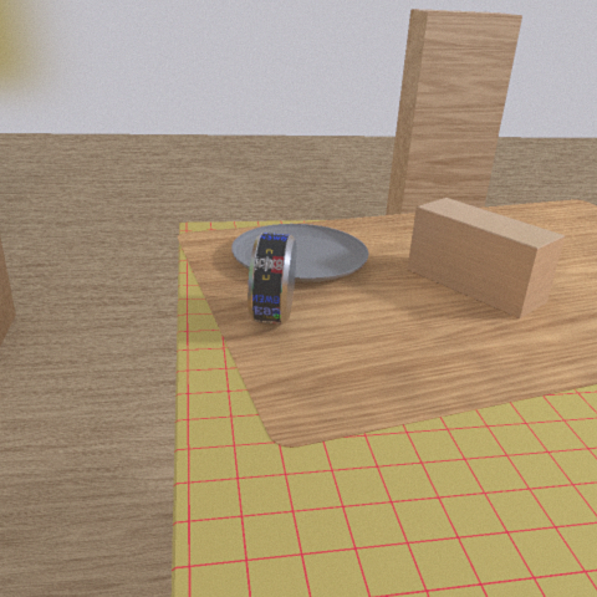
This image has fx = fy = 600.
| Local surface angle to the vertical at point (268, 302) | 5 degrees |
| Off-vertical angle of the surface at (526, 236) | 89 degrees |
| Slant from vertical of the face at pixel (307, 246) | 90 degrees |
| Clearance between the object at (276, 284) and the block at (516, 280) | 158 millimeters |
